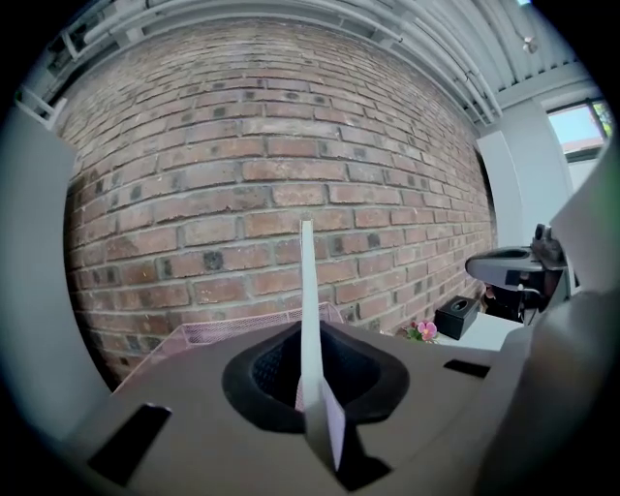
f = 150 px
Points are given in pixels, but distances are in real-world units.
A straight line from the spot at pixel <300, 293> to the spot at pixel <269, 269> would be 8cm long.
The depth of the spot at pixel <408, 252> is 39cm.
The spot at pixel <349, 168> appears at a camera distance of 33cm.
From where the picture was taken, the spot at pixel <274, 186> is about 28cm away.
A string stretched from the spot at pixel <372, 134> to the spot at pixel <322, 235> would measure 36cm.
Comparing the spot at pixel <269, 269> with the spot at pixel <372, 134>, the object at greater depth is the spot at pixel <372, 134>.
